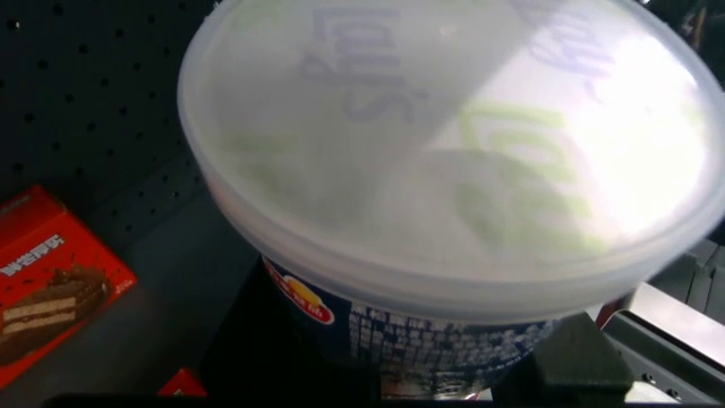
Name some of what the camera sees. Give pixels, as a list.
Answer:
- red box [51, 283]

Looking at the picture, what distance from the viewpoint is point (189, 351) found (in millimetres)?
288
